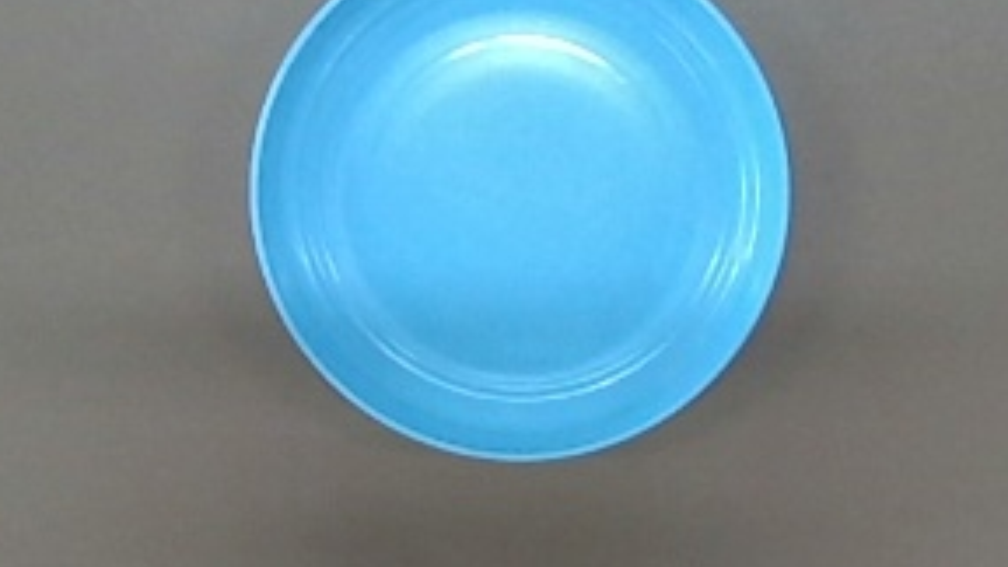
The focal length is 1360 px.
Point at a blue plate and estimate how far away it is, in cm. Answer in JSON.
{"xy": [519, 159], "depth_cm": 51.4}
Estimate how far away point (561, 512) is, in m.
0.552
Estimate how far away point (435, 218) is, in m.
0.519
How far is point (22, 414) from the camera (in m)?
0.546
